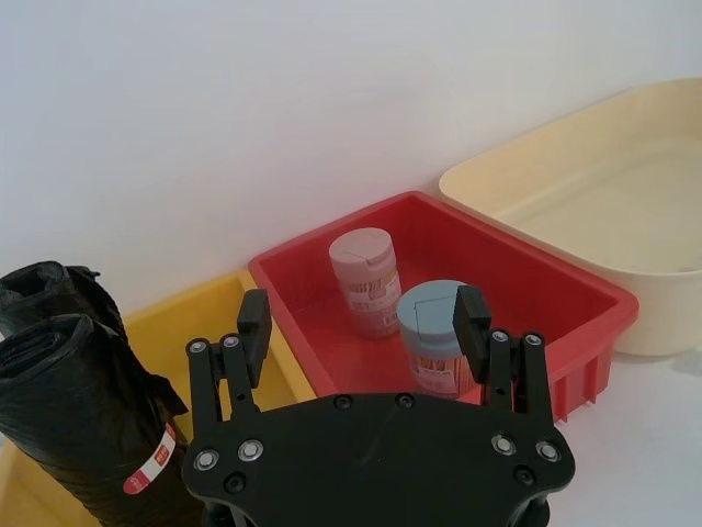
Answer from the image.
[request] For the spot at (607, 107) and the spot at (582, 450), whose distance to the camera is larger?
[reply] the spot at (607, 107)
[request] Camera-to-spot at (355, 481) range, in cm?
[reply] 9.6 centimetres
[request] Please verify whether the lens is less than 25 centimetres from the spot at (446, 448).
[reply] yes
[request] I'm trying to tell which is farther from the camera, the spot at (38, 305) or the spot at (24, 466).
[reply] the spot at (24, 466)
